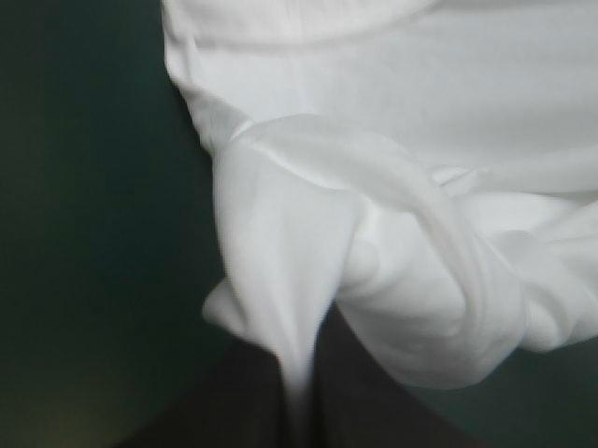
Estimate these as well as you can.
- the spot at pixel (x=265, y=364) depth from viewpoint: 8 cm
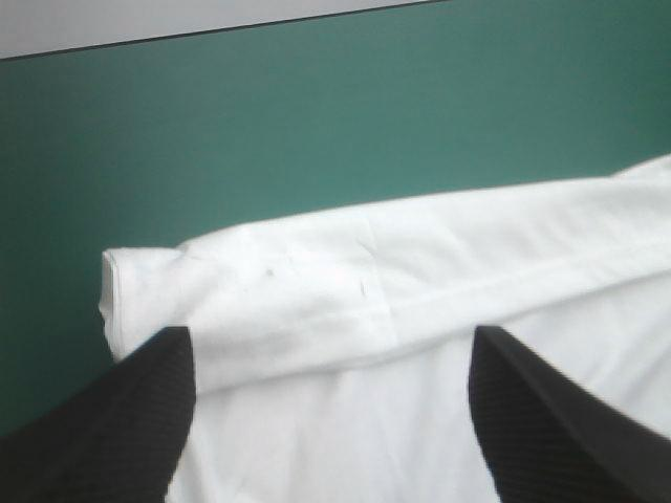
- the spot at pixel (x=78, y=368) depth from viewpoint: 22 cm
